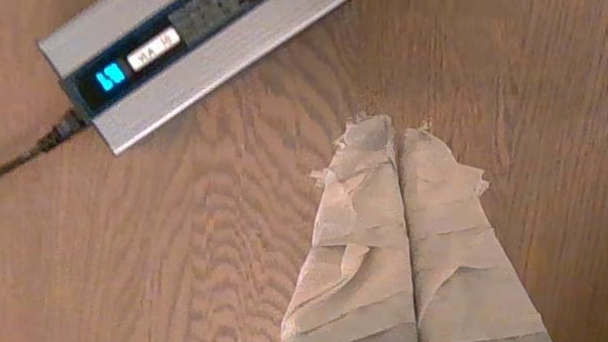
Q1. Find the depth of point x=111, y=332. Report lengths in inches.
A1. about 23.3 in

Q2. Find the depth of point x=551, y=301. Report lengths in inches.
A2. about 22.2 in

Q3. Find the depth of point x=88, y=49. Report lengths in inches.
A3. about 19.4 in

Q4. Find the depth of point x=517, y=227. Report lengths in inches.
A4. about 21.9 in

Q5. Find the depth of point x=165, y=339. Report lengths in inches.
A5. about 23.2 in

Q6. Find the depth of point x=207, y=34. Report lengths in inches.
A6. about 19.2 in

